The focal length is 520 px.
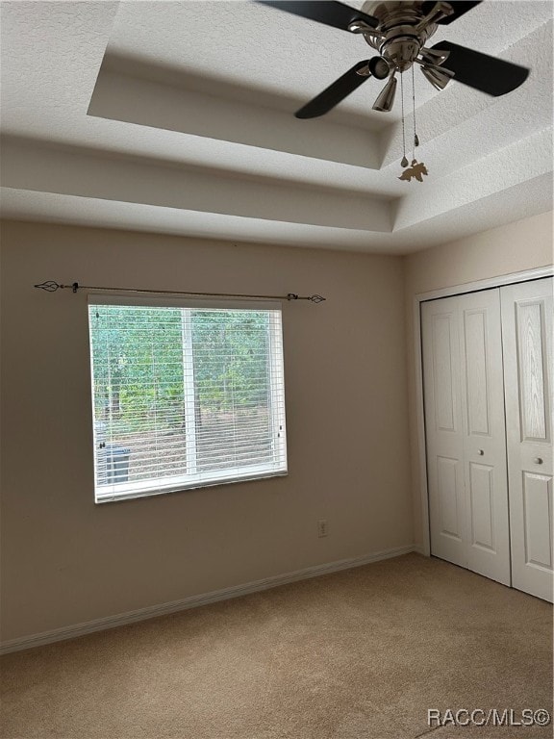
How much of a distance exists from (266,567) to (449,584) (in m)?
1.25

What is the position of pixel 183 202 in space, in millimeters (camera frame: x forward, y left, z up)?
(2807, 506, 900)

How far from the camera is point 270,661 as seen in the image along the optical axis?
268 cm

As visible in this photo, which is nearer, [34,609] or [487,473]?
[34,609]

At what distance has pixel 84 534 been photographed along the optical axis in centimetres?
307

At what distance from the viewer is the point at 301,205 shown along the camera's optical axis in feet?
10.4

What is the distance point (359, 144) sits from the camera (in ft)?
9.02

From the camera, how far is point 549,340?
3135 millimetres

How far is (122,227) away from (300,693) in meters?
2.68

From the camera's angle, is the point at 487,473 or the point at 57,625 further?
the point at 487,473

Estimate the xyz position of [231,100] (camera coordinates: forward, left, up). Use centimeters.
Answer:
(240, 21, 124)

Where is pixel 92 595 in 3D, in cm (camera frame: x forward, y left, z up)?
(308, 109, -133)

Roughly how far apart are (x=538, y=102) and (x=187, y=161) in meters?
1.64

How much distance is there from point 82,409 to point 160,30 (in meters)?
2.01

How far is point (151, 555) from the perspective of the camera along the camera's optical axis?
10.7 feet

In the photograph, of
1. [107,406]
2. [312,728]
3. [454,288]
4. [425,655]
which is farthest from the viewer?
[454,288]

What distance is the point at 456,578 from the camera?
3621 mm

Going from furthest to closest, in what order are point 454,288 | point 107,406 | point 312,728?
1. point 454,288
2. point 107,406
3. point 312,728

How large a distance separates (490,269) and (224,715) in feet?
9.78

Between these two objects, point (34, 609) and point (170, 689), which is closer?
point (170, 689)

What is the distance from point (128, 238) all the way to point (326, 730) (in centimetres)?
278

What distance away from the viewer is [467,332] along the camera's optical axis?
12.1 feet

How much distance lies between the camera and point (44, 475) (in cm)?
297
